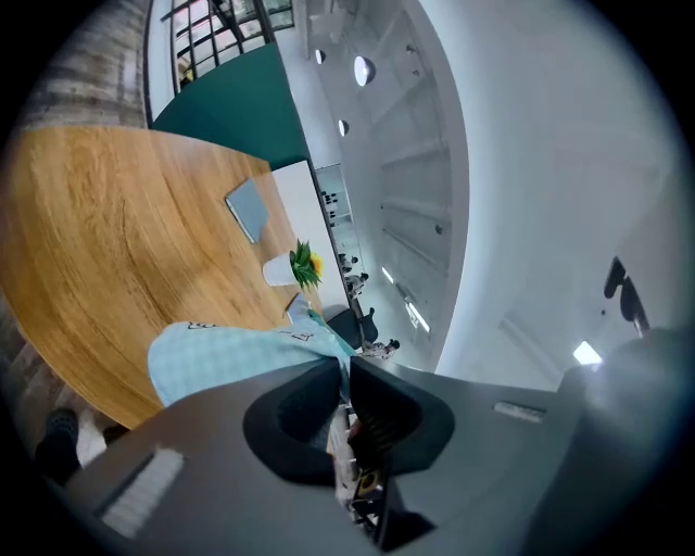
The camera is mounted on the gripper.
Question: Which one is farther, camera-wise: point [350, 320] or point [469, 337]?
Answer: point [469, 337]

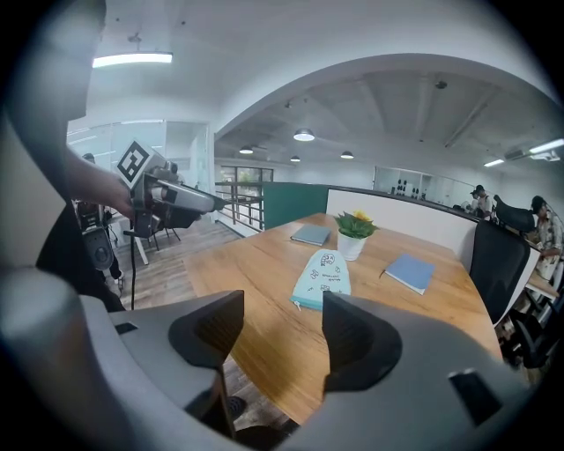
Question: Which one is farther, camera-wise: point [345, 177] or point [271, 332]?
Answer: point [345, 177]

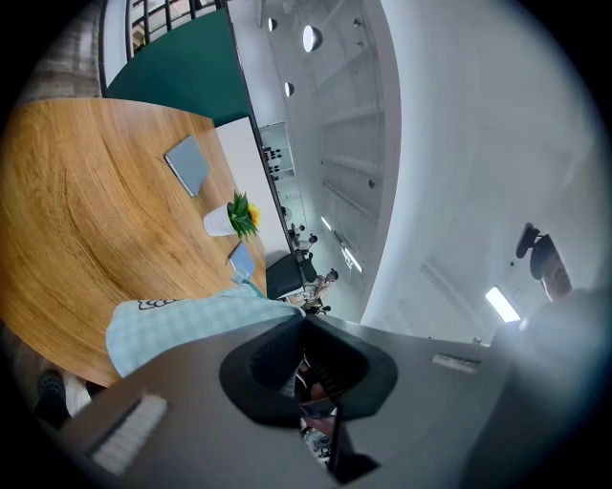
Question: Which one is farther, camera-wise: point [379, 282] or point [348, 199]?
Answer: point [348, 199]

